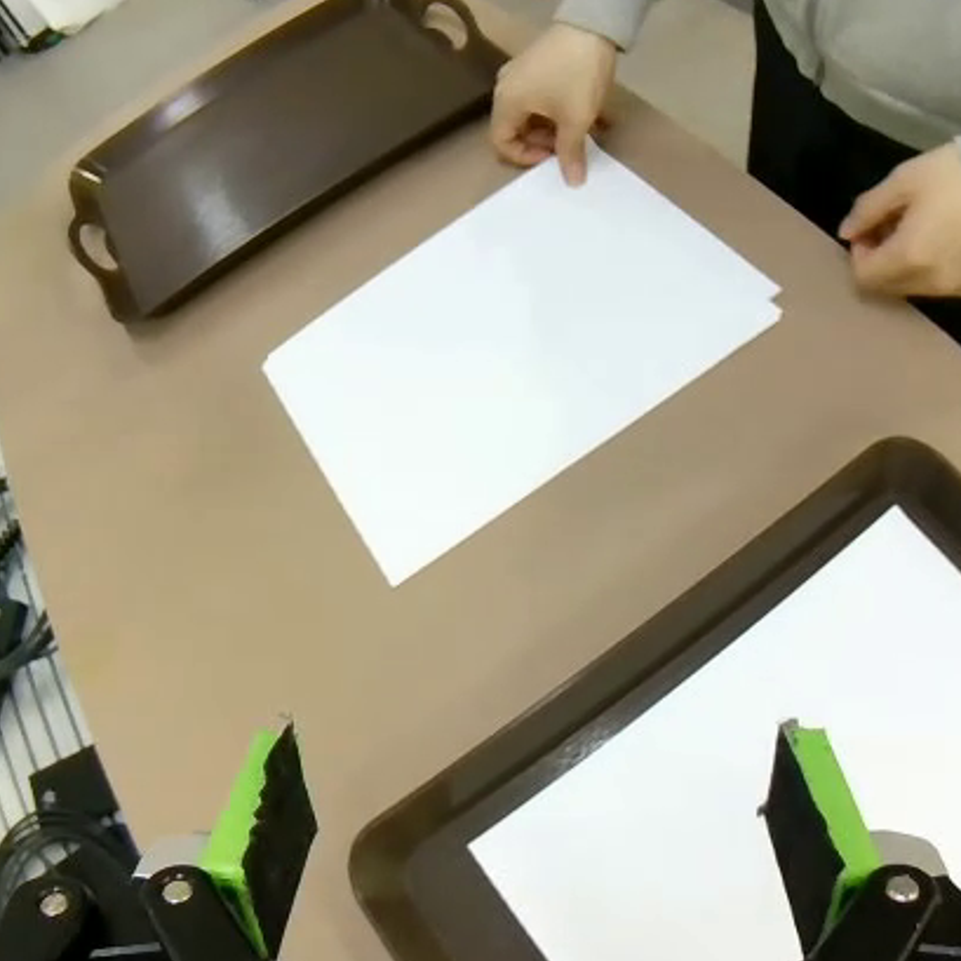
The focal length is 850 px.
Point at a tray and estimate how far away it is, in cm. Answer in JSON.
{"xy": [386, 66], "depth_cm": 70.9}
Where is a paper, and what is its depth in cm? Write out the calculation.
Position in the image: (539, 325)
Edge pixels: (326, 473), (691, 220)
Size in pixels = sqrt((691 - 326)**2 + (473 - 220)**2) = 444 px
Actual size ~ 30.4 cm
Depth = focal length * actual size / size in pixels = 850 * 30.4 / 444 = 58.2 cm
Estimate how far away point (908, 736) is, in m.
0.40
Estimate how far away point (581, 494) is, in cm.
49.6
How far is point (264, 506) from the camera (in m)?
0.54
